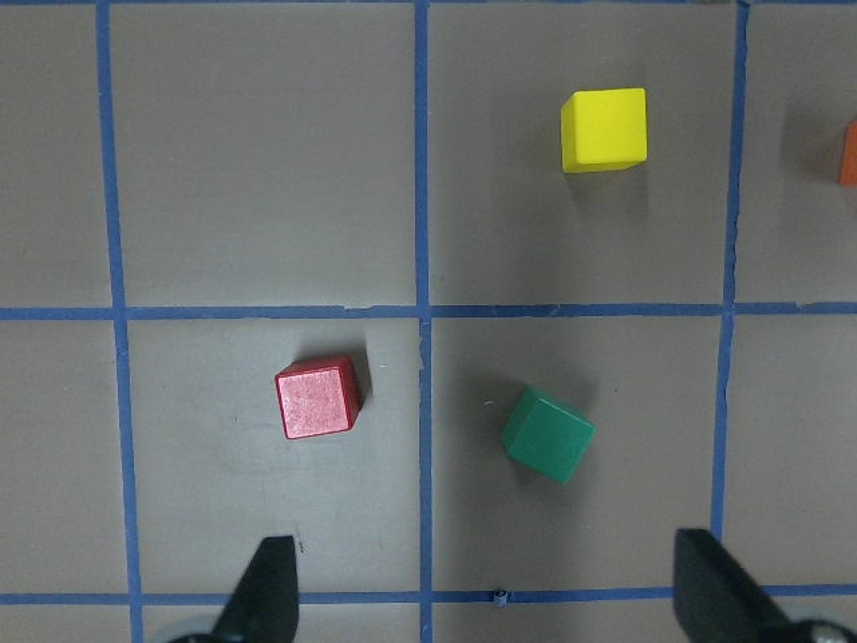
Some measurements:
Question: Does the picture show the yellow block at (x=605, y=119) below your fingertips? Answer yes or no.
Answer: No.

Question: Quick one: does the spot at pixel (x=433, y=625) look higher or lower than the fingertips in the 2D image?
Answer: Lower.

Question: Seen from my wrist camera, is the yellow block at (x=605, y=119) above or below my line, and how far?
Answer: Up 16.7cm.

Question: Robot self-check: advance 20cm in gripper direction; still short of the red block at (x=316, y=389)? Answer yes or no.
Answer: Yes.

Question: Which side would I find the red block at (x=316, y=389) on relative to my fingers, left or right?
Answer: Left.

